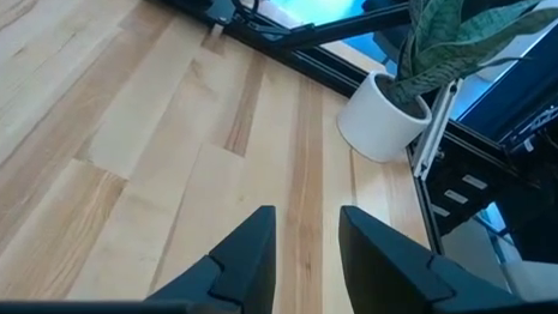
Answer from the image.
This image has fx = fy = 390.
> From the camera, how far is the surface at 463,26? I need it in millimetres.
431
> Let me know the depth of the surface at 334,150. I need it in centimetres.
47.0
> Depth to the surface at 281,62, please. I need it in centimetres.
55.0
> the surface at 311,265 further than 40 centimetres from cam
no
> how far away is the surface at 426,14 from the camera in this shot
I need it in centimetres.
42.7
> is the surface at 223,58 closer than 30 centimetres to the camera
no
